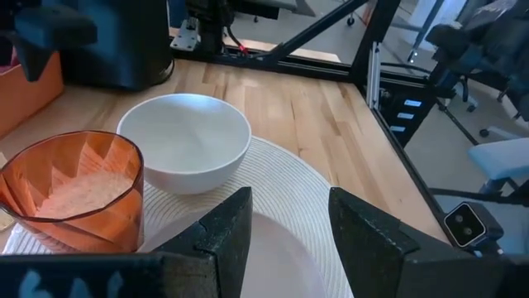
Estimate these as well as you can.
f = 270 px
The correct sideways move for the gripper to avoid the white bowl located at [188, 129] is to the right.
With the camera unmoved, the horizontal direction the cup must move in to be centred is right.
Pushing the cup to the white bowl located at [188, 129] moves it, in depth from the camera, farther
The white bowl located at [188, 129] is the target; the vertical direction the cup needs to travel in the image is up.
